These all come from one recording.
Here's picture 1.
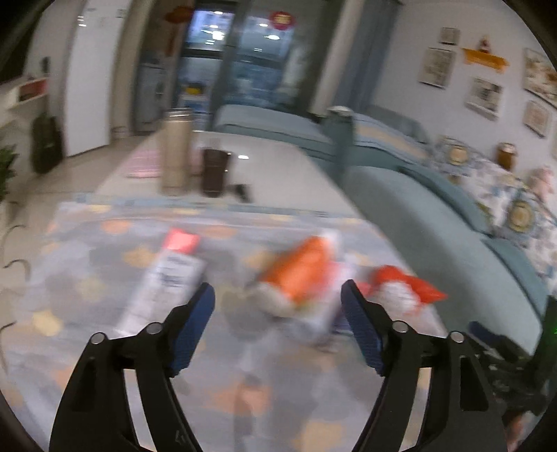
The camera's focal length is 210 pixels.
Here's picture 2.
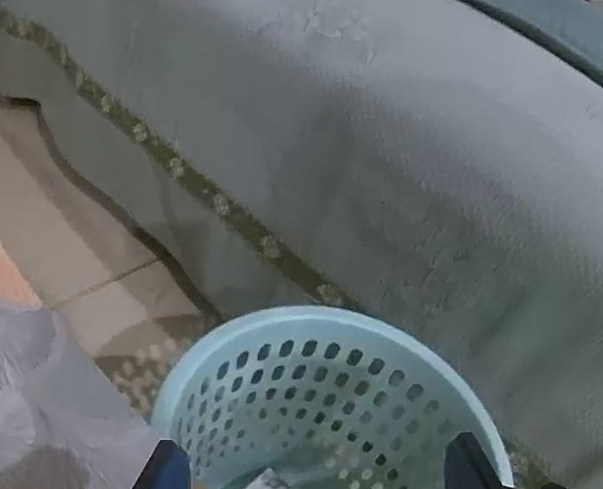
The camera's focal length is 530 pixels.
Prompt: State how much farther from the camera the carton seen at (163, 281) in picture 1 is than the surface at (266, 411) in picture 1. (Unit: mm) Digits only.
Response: 52

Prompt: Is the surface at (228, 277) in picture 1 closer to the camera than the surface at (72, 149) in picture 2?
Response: yes

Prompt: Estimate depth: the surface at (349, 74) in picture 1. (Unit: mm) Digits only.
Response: 1763

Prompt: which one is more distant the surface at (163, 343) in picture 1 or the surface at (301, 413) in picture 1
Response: surface at (301, 413) in picture 1

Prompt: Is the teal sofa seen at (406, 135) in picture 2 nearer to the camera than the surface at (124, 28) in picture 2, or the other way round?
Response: teal sofa seen at (406, 135) in picture 2

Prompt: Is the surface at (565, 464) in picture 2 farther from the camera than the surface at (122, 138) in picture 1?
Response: no

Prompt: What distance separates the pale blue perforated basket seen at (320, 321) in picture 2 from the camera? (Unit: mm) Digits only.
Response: 427

